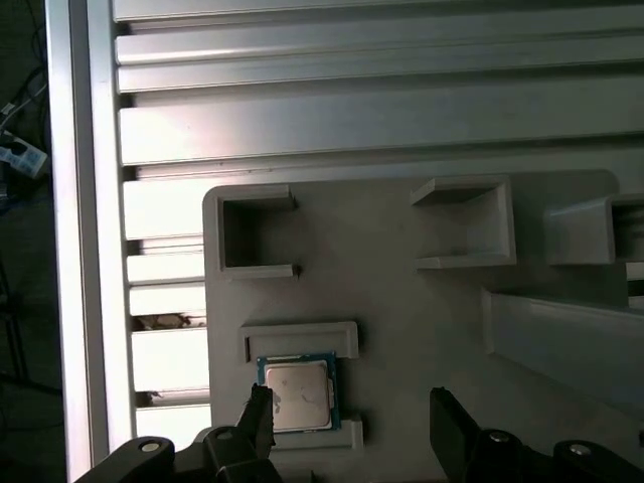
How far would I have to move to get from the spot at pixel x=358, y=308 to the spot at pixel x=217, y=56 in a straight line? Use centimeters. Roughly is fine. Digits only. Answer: 15
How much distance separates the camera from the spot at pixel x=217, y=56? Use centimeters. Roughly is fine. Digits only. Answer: 21
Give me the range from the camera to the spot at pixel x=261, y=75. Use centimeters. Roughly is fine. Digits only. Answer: 21
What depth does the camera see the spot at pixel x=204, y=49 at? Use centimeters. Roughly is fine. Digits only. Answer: 21
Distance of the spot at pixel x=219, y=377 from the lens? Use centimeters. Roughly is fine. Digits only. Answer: 20
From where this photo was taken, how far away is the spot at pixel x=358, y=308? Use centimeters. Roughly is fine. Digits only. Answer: 20
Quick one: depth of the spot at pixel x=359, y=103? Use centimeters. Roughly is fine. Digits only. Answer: 21
